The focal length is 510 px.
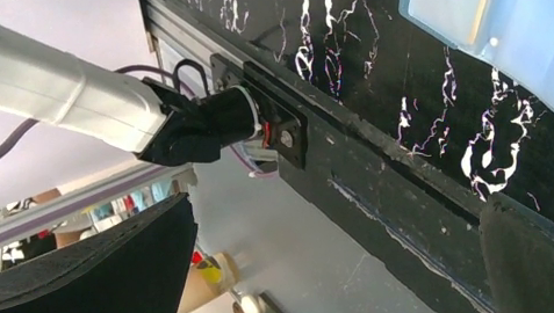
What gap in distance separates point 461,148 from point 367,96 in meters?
0.100

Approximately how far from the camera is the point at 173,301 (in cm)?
13.4

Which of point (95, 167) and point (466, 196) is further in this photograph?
point (95, 167)

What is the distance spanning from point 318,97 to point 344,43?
0.083m

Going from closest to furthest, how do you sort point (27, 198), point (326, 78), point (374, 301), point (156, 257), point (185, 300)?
1. point (156, 257)
2. point (326, 78)
3. point (374, 301)
4. point (27, 198)
5. point (185, 300)

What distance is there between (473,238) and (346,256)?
0.667ft

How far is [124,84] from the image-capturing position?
47.7 centimetres

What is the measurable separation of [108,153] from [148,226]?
2.683ft

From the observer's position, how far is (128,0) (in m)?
0.779

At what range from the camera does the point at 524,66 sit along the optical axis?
0.261m

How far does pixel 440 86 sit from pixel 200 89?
0.458 meters

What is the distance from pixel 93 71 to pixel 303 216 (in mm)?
288

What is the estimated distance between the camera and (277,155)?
0.611 meters

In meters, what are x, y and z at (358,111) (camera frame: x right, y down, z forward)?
(0.073, -0.040, 0.439)

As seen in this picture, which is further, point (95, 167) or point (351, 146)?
point (95, 167)

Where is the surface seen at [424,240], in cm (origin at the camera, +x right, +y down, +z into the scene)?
(12.9, 7.3, 43.0)

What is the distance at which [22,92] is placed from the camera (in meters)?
0.410

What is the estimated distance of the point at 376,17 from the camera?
370 mm

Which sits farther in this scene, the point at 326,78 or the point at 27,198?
the point at 27,198

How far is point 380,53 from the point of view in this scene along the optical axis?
1.252ft

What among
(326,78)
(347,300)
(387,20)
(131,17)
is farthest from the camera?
(131,17)

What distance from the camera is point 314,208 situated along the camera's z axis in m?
0.581

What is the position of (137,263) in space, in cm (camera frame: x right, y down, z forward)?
(-2.9, 2.3, 11.2)
